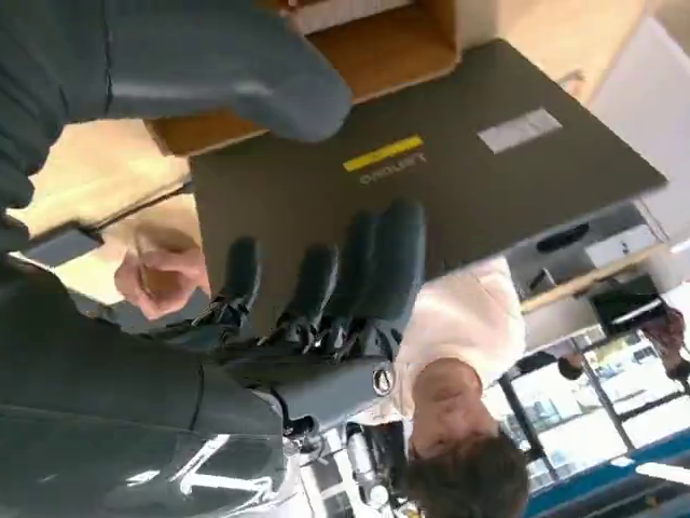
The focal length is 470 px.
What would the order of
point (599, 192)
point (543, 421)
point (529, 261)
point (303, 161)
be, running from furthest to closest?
point (543, 421) → point (529, 261) → point (303, 161) → point (599, 192)

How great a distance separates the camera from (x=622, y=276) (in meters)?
2.888

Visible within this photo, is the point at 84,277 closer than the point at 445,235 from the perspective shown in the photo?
No

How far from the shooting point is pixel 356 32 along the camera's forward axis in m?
0.321

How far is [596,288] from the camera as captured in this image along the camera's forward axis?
291.9cm

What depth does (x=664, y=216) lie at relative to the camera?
2.143 feet

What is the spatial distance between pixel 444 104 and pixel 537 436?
528.8 cm

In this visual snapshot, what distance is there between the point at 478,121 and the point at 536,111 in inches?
2.05

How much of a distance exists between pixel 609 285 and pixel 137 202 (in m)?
3.049

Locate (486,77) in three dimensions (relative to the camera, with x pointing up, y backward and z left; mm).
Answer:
(182, -464, -142)

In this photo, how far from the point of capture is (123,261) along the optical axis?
61.3cm

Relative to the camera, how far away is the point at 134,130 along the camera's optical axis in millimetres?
438

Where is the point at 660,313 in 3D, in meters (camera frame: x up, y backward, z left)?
(-0.336, -2.836, -1.944)

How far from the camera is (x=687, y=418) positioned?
15.098 feet

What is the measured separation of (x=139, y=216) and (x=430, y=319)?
0.563 meters

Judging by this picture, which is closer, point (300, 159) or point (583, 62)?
point (300, 159)

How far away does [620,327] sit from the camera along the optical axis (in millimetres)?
2879

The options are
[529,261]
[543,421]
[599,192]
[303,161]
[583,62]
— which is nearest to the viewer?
[599,192]

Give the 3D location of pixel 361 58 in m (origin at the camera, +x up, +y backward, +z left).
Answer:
(0.133, -0.311, -0.011)

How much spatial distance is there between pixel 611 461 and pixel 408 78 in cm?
563.6

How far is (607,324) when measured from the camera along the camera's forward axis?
113.11 inches

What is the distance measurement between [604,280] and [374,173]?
2.970m
